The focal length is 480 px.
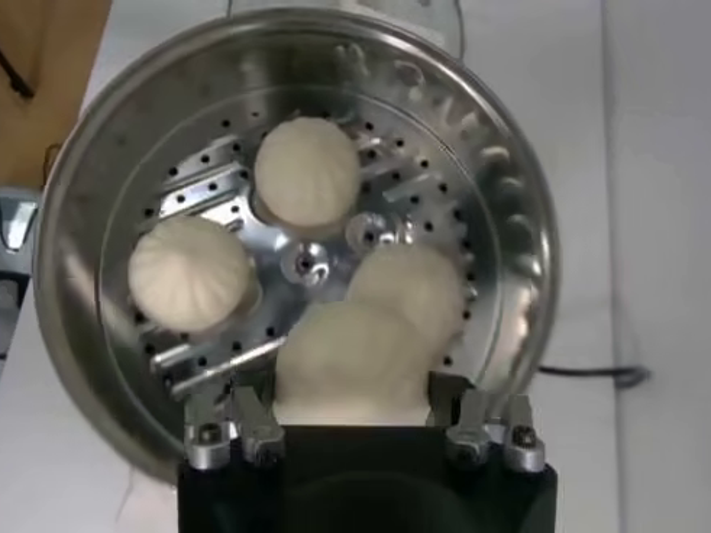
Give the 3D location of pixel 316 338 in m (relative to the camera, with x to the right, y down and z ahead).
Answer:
(-0.019, 0.035, 0.232)

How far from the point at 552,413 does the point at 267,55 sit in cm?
41.1

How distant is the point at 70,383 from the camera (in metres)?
0.233

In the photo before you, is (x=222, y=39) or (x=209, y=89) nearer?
(x=222, y=39)

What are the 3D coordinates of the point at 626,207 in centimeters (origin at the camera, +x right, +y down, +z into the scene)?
(28.8, -6.2, 52.0)

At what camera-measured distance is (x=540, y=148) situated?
55.3cm

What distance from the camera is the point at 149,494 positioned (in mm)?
242

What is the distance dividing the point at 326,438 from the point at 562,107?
1.780 ft

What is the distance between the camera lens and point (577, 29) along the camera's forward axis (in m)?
0.602

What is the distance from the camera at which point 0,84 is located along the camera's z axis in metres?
1.292

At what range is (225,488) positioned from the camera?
13.1cm

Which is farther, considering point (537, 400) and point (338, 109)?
point (537, 400)

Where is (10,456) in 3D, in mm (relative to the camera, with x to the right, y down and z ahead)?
(-314, 174, 410)

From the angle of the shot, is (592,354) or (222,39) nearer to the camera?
(222,39)

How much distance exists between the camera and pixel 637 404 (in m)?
0.453

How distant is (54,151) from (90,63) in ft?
0.962

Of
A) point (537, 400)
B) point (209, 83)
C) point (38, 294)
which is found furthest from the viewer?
point (537, 400)

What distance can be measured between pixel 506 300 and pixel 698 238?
0.210m

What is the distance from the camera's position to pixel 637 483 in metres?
0.443

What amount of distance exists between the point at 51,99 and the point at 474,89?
1.416m

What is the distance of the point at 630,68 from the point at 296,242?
1.503ft

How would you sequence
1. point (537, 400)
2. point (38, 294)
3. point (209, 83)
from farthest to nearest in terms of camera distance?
point (537, 400) > point (209, 83) > point (38, 294)

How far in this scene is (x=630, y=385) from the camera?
0.465 metres
